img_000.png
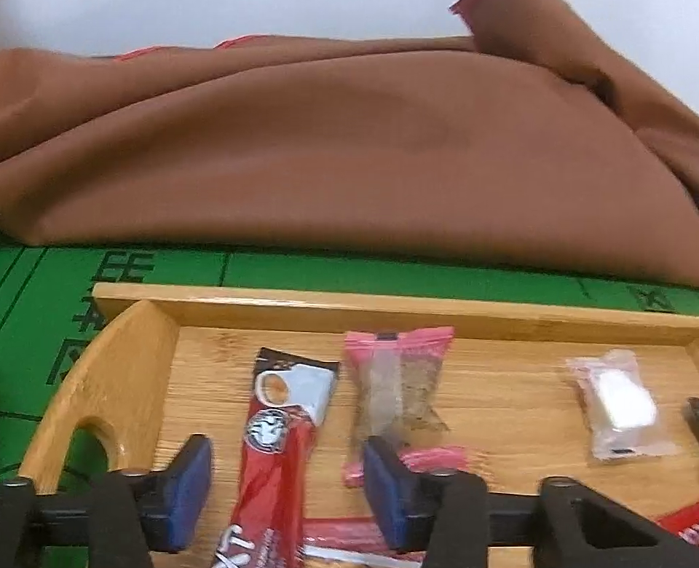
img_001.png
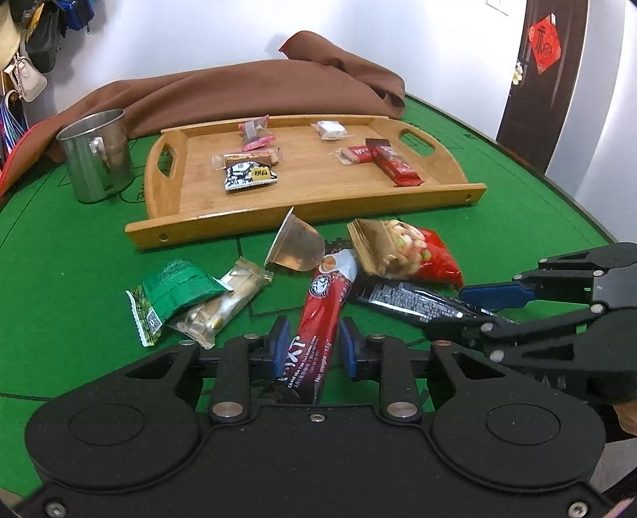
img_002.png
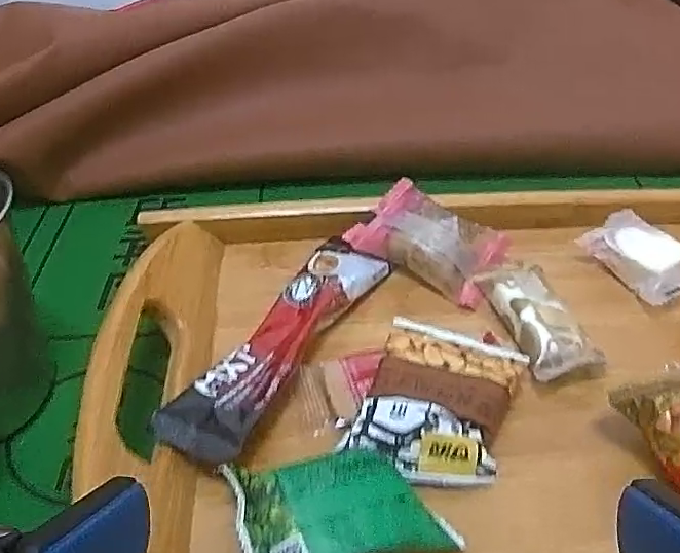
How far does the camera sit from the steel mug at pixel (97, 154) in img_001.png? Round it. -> Estimated at 0.23 m.
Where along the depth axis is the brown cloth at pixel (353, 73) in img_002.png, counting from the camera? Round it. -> It's roughly 0.47 m from the lens.
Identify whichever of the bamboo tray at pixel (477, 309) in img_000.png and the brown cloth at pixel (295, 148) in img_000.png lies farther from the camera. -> It would be the brown cloth.
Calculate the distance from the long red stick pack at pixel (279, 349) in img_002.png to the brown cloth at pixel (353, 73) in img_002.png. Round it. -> They're about 0.24 m apart.
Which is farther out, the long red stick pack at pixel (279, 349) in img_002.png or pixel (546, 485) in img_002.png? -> I'd go with the long red stick pack at pixel (279, 349) in img_002.png.
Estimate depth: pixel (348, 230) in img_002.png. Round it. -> Approximately 0.36 m.
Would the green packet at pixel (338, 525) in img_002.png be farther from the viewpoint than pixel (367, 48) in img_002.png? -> no
